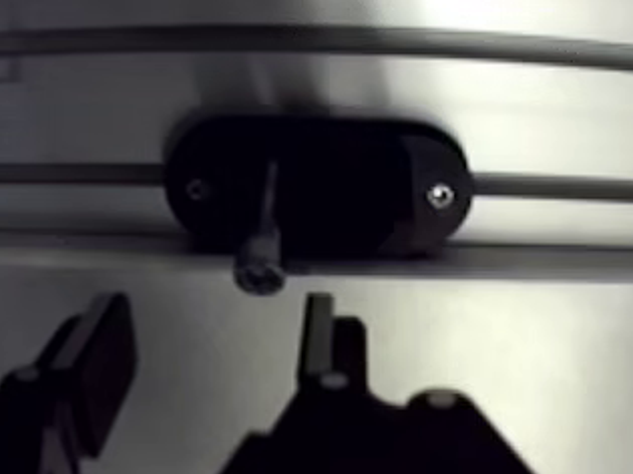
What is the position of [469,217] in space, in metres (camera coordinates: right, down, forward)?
(0.054, -0.007, 0.271)

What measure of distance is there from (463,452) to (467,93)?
6.27 inches

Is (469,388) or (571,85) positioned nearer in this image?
(571,85)

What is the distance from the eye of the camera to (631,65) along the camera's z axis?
0.241 metres

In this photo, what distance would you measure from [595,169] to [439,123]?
0.193ft

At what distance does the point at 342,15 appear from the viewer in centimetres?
23.5

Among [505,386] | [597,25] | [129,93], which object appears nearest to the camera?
[597,25]

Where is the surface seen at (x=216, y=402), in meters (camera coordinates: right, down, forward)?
(-0.041, 0.067, 0.305)

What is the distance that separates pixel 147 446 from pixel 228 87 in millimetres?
164

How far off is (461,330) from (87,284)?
0.140 m

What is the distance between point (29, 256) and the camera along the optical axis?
0.276 m

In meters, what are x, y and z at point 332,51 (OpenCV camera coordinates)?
(0.005, -0.060, 0.243)

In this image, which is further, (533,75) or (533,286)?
(533,286)

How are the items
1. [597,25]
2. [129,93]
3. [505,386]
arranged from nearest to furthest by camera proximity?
[597,25] → [129,93] → [505,386]

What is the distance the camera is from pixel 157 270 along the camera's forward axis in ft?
0.901

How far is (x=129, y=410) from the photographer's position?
1.022 ft

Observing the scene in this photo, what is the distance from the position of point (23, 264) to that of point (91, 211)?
3.3 cm

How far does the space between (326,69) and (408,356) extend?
0.113 meters

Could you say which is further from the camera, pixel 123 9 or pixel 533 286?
pixel 533 286

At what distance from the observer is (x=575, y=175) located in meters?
0.259

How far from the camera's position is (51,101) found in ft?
0.833

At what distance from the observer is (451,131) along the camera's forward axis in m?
0.254

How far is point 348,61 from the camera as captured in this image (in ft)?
0.798
